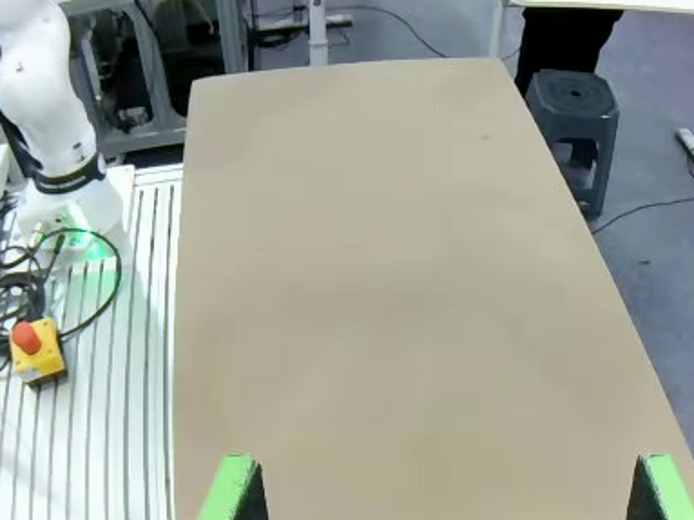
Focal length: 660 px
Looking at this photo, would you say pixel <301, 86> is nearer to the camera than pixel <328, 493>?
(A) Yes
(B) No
B
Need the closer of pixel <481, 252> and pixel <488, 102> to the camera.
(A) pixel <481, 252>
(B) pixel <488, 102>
A
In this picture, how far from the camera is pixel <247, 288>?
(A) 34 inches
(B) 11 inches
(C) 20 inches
A
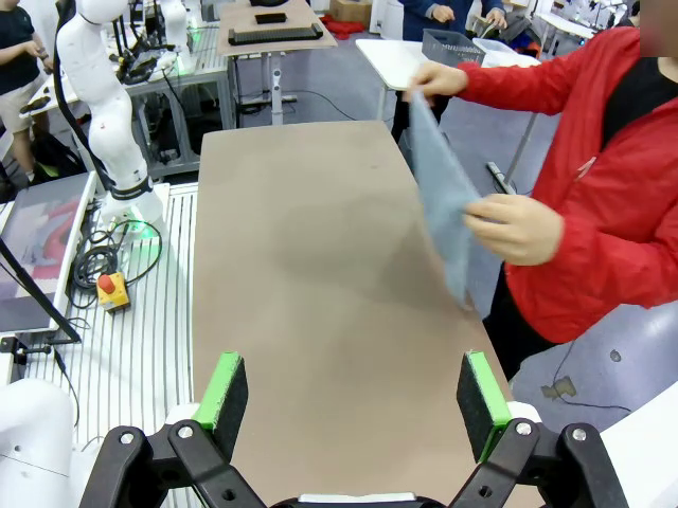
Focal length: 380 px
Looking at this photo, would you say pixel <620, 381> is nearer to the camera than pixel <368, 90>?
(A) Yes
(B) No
A
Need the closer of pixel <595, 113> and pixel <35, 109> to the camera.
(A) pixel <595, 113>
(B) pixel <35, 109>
A
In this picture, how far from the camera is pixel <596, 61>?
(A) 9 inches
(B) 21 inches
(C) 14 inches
B
